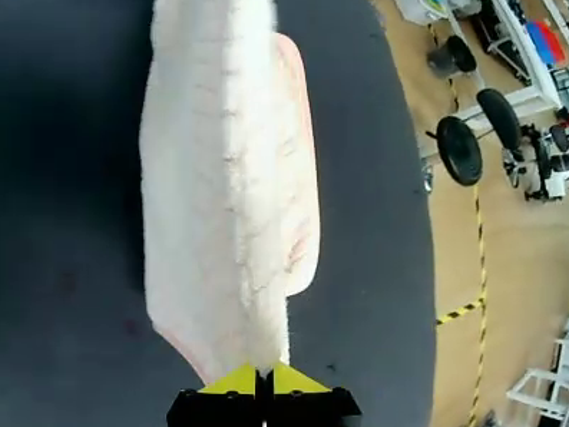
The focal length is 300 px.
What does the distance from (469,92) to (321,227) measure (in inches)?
80.77

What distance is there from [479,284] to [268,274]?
6.045 ft

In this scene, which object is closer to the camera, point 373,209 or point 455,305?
point 373,209

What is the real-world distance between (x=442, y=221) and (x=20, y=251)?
161.0cm

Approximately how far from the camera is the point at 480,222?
1558 mm

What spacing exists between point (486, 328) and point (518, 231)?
2.656 feet

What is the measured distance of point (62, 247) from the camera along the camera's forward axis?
0.239m

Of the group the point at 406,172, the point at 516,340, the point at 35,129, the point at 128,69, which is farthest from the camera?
the point at 516,340

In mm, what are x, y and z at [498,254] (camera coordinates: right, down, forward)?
(1404, 207, 1608)

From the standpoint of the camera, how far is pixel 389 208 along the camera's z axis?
385mm

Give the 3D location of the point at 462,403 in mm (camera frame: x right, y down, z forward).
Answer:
(1145, 1120, 1364)

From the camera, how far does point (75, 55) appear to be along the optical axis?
26.2 cm

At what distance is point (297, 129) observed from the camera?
0.340 m

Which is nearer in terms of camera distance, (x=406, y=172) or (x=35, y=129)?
(x=35, y=129)

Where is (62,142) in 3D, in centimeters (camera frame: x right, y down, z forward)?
(-23.0, -8.5, 25.0)

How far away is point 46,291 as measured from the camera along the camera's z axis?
22.5cm

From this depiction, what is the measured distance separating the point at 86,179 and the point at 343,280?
12.02 inches

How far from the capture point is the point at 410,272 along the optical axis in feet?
1.274

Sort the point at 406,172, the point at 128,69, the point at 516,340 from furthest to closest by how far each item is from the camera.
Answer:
the point at 516,340, the point at 406,172, the point at 128,69

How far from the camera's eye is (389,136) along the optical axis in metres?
0.404

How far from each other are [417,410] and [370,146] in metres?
0.411

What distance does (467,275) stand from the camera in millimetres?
1455
